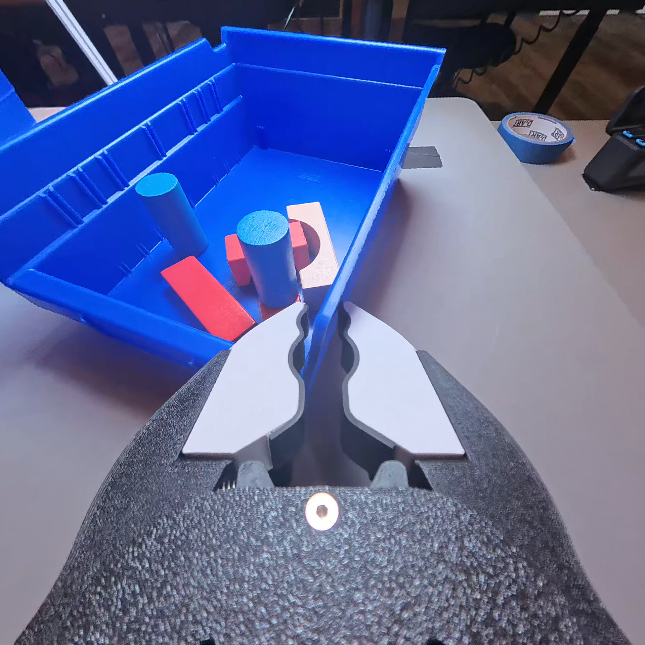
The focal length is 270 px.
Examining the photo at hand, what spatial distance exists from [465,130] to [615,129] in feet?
0.569

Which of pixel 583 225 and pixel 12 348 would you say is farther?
pixel 583 225

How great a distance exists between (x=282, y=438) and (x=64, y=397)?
0.655 feet

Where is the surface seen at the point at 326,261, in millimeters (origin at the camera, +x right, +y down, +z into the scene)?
(3, -43, 193)

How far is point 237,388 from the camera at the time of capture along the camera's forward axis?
8.0 centimetres

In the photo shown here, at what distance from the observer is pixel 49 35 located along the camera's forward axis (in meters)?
1.264

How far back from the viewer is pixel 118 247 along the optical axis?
219mm

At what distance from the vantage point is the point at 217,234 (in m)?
0.253

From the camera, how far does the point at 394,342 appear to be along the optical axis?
0.099 metres

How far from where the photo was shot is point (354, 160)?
300 millimetres

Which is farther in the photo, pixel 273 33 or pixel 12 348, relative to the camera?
pixel 273 33

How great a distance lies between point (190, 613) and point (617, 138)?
0.535 meters

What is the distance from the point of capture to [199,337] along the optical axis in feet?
0.465

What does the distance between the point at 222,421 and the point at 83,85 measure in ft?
8.380

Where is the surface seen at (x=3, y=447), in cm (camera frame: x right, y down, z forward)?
(-19.6, 7.7, 16.6)

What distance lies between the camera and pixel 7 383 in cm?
18.7

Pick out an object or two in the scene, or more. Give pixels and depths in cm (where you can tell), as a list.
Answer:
- wooden arch block [319,258]: 19.5 cm
- blue tape roll [535,137]
- blue bin [377,209]: 13.9 cm

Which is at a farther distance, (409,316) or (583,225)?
(583,225)
